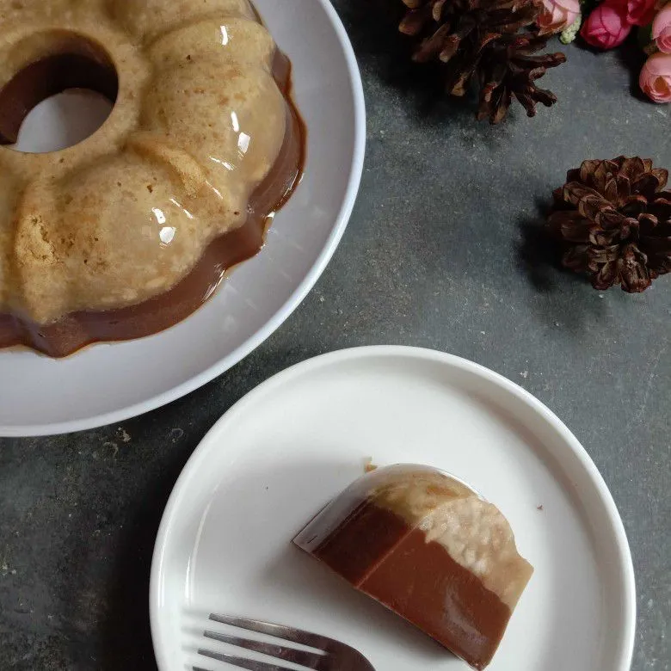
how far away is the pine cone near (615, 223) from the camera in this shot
The camera is 42.4 cm from the pine cone near (615, 223).

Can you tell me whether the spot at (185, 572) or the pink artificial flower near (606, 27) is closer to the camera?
It looks like the spot at (185, 572) is nearer.

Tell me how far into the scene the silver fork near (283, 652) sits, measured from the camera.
Somewhere near 38.1 cm.

